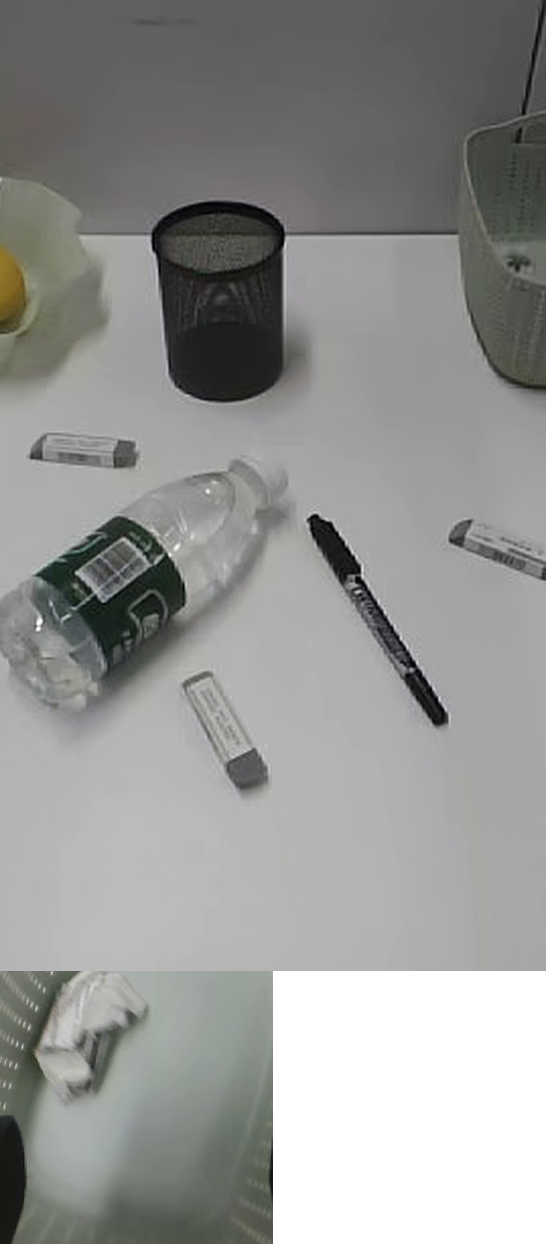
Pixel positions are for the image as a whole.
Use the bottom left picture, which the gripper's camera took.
- Can I get the width of the waste paper located at (x=87, y=1030)? Measure in centimetres. No need to be exact. Answer in JSON.
- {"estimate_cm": 4}
- What's the z-distance of the waste paper located at (x=87, y=1030) from the camera? Measure in centimetres. No need to be exact. Answer in JSON.
- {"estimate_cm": 25}
- Looking at this picture, how long is the waste paper located at (x=87, y=1030)? Measure in centimetres. No need to be exact. Answer in JSON.
- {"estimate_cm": 7}
